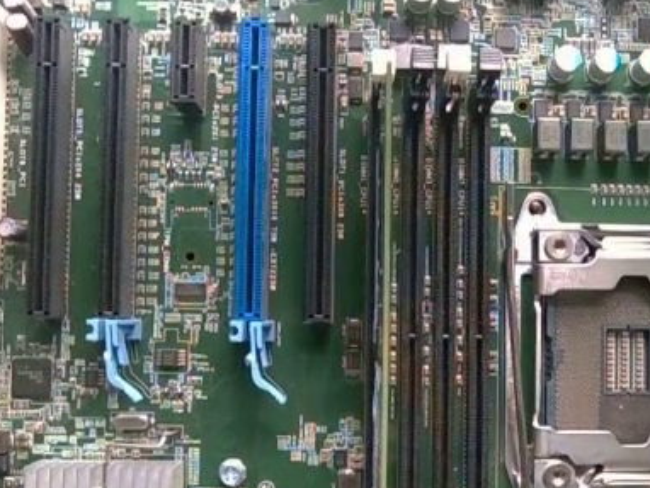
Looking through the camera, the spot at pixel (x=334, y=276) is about 20.9 centimeters away.
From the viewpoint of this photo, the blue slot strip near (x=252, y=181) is 20.8 centimeters away.
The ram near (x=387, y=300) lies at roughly 20.3 centimeters from the camera.
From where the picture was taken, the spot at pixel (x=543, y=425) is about 19.6 centimeters away.
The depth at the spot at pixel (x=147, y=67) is 21.9 centimeters.
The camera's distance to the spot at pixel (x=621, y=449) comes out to 19.3 centimeters.
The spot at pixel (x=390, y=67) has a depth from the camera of 19.5 centimeters.
